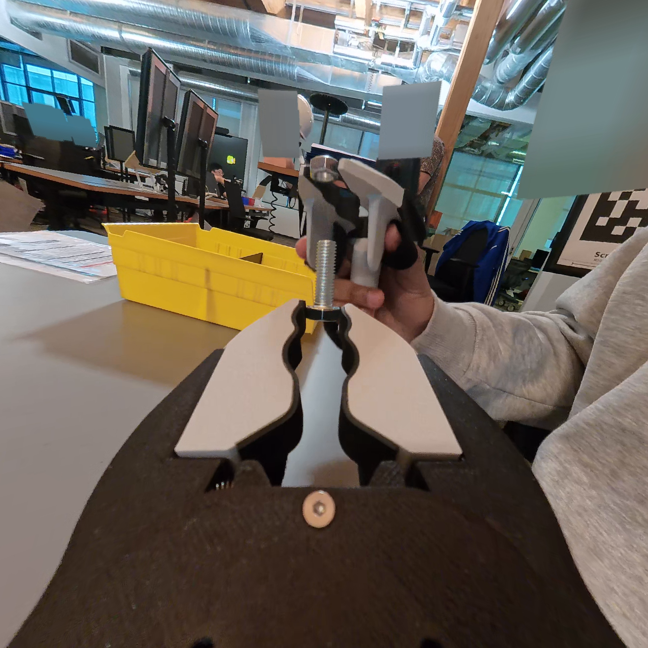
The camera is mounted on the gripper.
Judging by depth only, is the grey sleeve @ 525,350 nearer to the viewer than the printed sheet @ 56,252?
yes
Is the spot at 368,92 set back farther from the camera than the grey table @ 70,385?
yes
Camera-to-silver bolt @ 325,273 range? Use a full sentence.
Along the camera's viewing axis, the silver bolt @ 325,273 is 5.0 inches out.
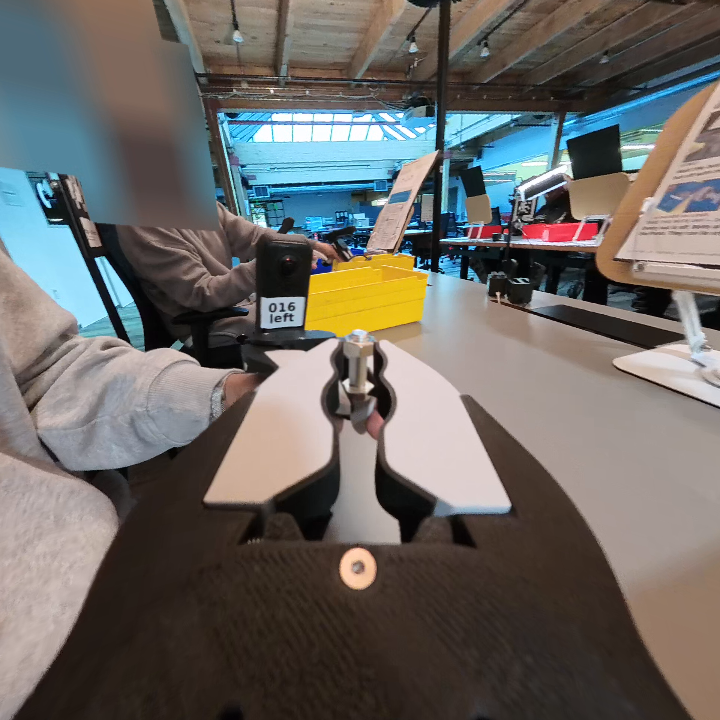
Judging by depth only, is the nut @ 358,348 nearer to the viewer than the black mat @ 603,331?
yes
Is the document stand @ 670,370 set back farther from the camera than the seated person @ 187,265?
no
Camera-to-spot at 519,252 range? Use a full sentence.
Along the camera's viewing axis, the spot at 519,252 is 91.2 inches out.
